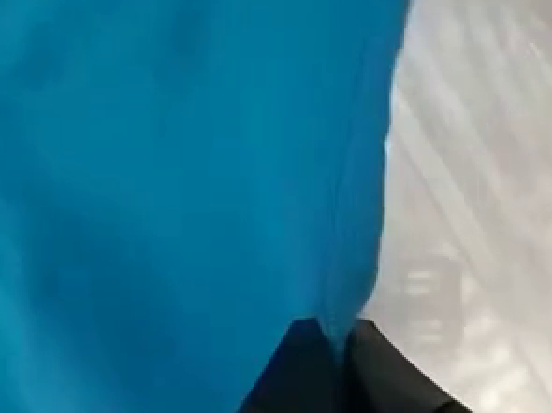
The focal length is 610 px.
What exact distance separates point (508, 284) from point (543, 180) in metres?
0.035

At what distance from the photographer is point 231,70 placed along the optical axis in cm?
18.9

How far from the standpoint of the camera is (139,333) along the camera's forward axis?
0.192 m

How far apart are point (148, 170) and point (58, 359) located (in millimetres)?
67

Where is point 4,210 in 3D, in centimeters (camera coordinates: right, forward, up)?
(-8.5, 19.0, -0.1)

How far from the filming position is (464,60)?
0.648ft

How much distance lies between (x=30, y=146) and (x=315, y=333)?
0.132 metres

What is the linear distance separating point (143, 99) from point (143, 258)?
1.96 inches

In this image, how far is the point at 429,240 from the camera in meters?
0.196

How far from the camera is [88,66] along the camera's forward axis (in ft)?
0.630

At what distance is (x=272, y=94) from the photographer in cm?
18.9

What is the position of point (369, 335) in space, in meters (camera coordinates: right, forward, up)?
(0.015, 0.097, -0.021)

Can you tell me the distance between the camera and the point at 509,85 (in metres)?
0.196

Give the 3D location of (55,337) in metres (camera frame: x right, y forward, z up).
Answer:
(-0.070, 0.190, -0.042)

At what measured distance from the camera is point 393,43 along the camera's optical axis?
7.68 inches

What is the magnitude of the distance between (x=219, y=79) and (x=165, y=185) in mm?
37

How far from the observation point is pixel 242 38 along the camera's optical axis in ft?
0.618

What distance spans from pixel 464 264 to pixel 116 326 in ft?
0.373
